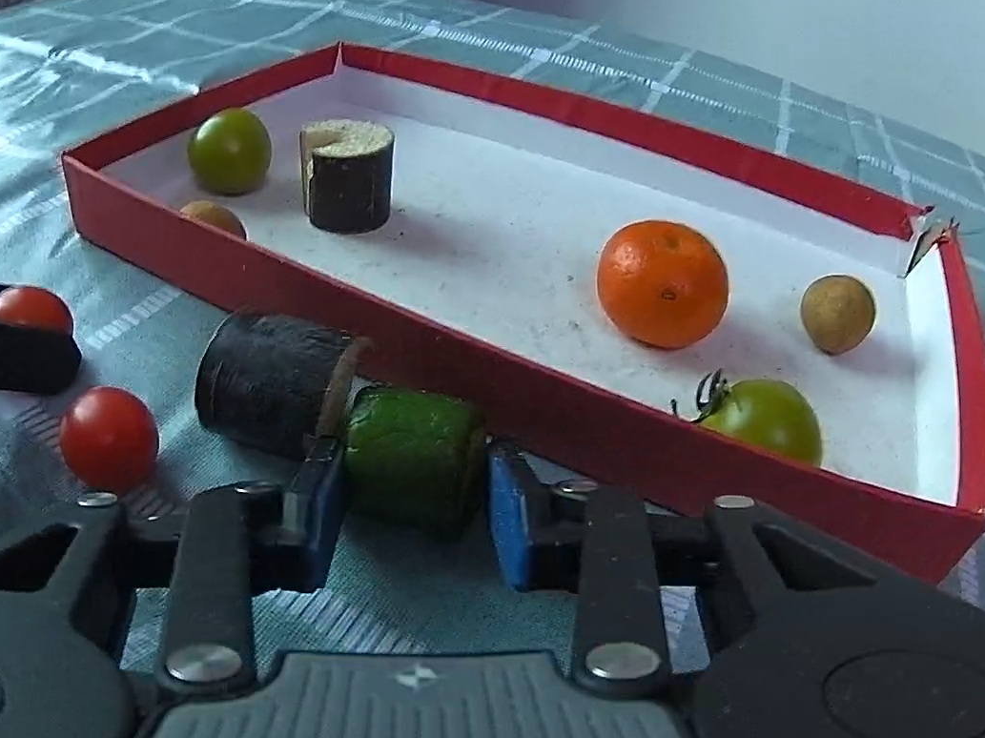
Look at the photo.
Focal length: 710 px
For a two-finger grasp, how wide is the dark cut cylinder near x=345, y=156? Report lengths in mm. Roughly is fine. Return JSON.
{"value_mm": 33}
Which is at a greater distance from the camera, the green tomato near x=229, y=148 or the small brown fruit near x=838, y=312? Return JSON.
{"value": "green tomato"}
What is the distance between the small brown fruit near x=838, y=312 and the dark cut cylinder near x=345, y=156, measured point to point? Report lengths in mm. Roughly is fine. Return JSON.
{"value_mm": 186}
